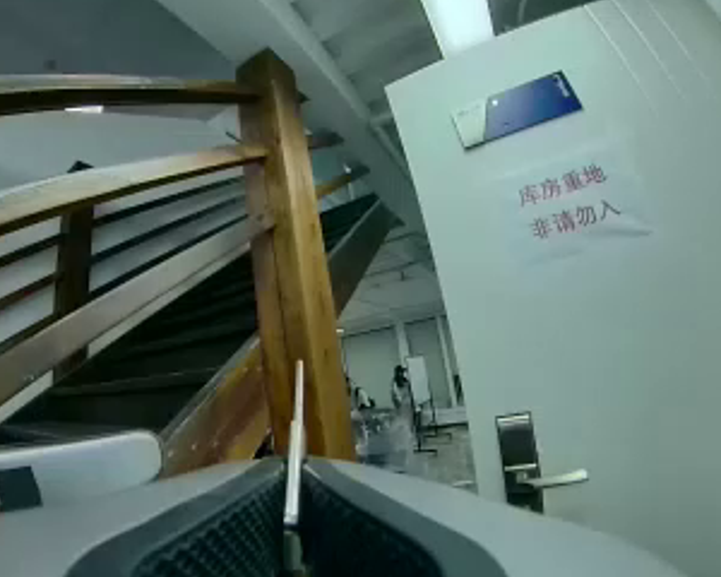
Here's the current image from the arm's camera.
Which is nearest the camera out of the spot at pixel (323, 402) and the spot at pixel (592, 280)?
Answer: The spot at pixel (592, 280)
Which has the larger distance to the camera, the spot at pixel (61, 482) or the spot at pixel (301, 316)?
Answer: The spot at pixel (301, 316)
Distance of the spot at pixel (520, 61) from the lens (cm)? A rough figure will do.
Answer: About 80 cm
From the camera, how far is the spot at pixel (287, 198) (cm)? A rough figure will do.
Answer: About 95 cm
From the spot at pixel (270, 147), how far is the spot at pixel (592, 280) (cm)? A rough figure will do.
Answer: About 89 cm
